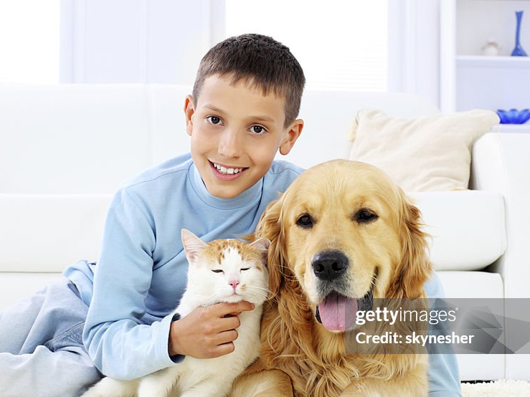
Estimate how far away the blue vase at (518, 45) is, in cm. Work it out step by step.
Opposite edges: (519, 10), (519, 56)
Actual span ≈ 32.8 cm
Apparent span = 56 − 10 = 46 px
Focal length ≈ 670 px
Distance = focal length × actual span / apparent span = 670 × 32.8 / 46 = 477.7 cm
